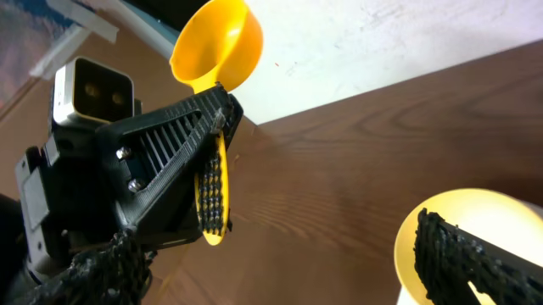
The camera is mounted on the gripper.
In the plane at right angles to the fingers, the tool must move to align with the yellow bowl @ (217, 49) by 3.7 centimeters to the left and 5.6 centimeters up.
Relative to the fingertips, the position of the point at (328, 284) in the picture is lower.
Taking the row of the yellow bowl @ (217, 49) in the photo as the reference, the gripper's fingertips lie below it.
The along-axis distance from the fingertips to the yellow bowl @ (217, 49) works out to 13.5 centimeters.
